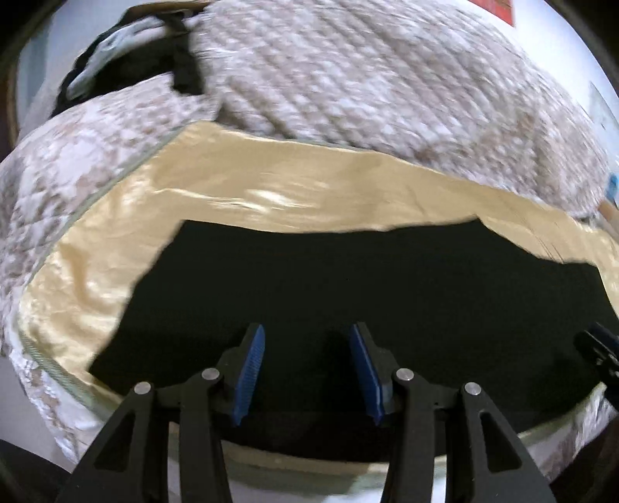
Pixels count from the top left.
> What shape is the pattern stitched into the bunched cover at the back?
Diamonds
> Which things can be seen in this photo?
Black cloth, shiny gold fabric, quilted cover, dark clothes, gripper fingers
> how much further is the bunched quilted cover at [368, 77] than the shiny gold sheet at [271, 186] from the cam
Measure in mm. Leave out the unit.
88
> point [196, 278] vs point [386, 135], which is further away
point [386, 135]
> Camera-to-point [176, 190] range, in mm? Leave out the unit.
242
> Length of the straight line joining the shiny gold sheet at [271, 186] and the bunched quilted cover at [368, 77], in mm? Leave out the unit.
347
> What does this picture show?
Black gripper fingers with blue pads are in front of a black cloth laid on shiny gold fabric, with a patterned quilted cover bunched up behind it.
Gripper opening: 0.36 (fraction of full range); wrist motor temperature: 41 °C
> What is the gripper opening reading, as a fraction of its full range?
The gripper opening reads 0.36 of its full range.
